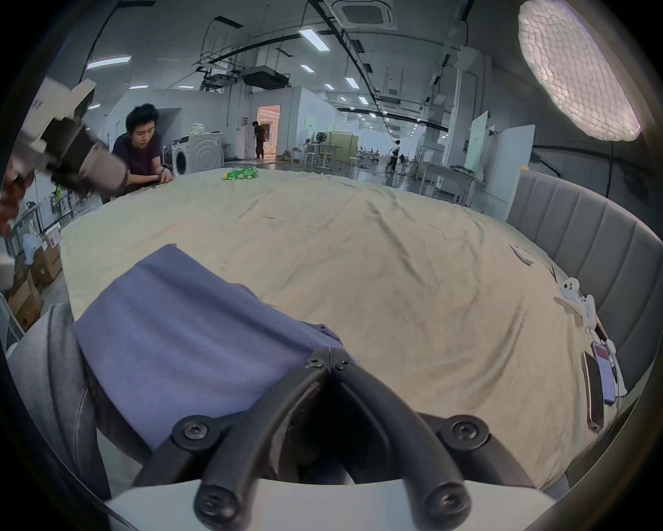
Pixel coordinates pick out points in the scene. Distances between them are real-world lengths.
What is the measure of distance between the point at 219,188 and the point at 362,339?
0.699 meters

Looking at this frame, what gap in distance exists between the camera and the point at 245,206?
0.430 meters

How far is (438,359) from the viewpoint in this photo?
154 mm

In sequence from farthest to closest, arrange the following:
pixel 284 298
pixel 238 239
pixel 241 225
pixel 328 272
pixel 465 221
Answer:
pixel 465 221 > pixel 241 225 > pixel 238 239 > pixel 328 272 > pixel 284 298

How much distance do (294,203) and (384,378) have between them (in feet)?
1.479

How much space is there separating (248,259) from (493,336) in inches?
13.15

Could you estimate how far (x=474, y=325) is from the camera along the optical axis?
19.2 cm

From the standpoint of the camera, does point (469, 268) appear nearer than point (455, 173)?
Yes

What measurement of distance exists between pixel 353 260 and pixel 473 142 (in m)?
4.616

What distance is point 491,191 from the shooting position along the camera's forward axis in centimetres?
246.7

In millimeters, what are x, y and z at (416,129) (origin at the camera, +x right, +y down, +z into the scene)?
(2990, -4807, 5422)

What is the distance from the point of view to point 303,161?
18.559ft

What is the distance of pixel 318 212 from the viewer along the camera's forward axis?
1.442 ft

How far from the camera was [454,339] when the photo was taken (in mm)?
175

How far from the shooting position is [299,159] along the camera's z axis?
575.1 cm

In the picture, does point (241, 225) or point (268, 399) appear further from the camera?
point (241, 225)

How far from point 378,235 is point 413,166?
7.044 m

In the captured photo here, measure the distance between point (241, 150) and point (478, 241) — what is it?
8167 millimetres

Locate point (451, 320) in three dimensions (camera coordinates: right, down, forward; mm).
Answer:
(142, 65, 199)

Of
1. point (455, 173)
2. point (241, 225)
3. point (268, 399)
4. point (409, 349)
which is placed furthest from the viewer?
point (455, 173)

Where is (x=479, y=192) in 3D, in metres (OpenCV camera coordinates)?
(2.901, -1.442, 2.970)

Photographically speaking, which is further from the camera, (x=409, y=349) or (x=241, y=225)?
(x=241, y=225)

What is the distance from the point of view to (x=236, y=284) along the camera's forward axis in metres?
0.209
